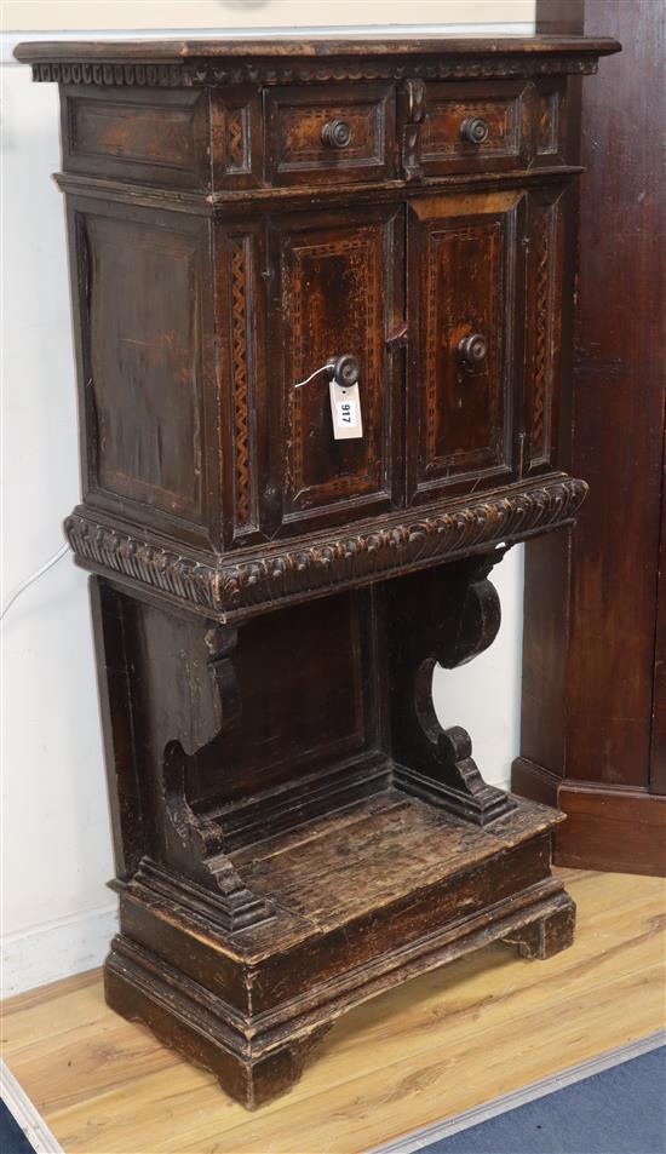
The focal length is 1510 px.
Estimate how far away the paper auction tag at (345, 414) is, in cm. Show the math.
Edges: (334, 379), (340, 440)
Real size ≈ 9.0 cm
Size in pixels = √((340 − 334)² + (440 − 379)²) = 61 px
Distance from the camera = focal length × real size / size in pixels = 1510 × 9.0 / 61 = 222.8 cm
